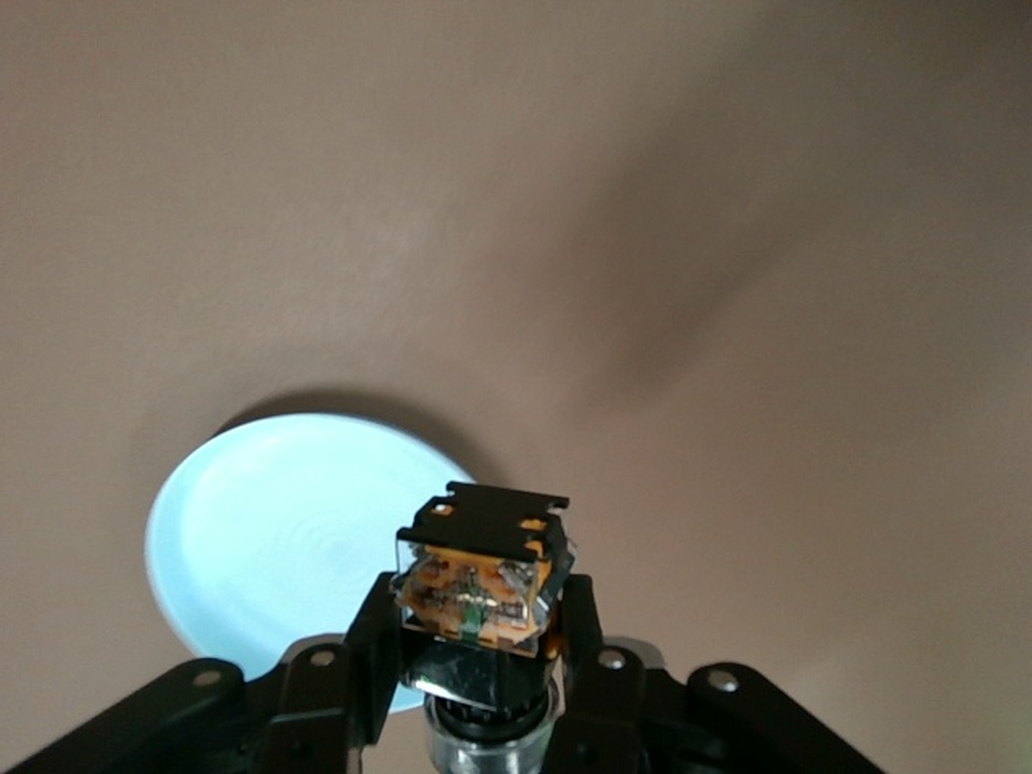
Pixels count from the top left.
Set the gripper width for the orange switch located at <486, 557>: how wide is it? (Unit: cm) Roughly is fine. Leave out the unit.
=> 4
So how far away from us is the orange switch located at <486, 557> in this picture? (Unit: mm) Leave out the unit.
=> 126
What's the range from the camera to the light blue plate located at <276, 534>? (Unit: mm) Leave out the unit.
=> 315
